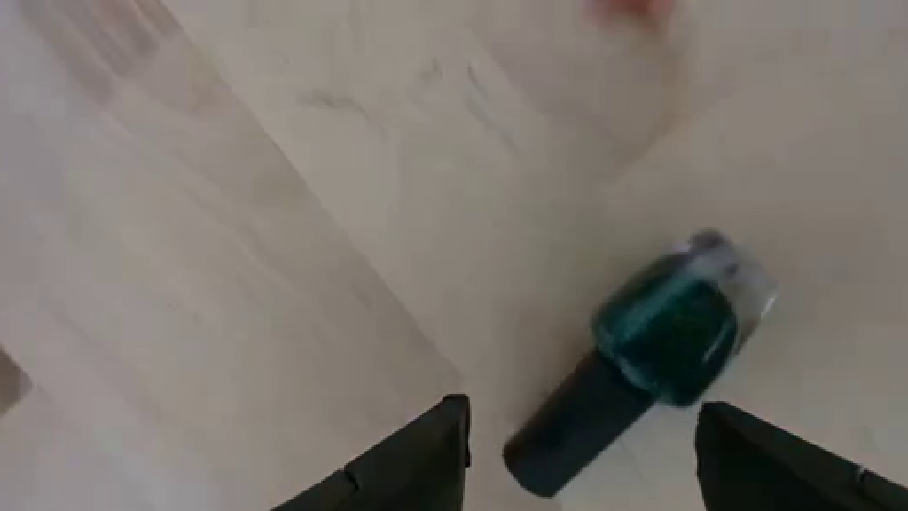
### Relative to the gripper, is the green bottle at (674, 322) on the left?
A) No
B) Yes
A

### How far does the arm still need to advance before the fingertips are even with the black cap at (596, 401)? Give it in mm.
5 millimetres

### by how far is the black cap at (596, 401) above or below the gripper axis in the wrist cam image
Give it in mm.
1 millimetre up

### Vertically, in the tool's frame, how far is it from the tool tip's line to the green bottle at (674, 322)? Give it in mm.
19 millimetres up

### How far should you strafe to line up with the black cap at (596, 401)? Give it in mm.
4 millimetres to the right

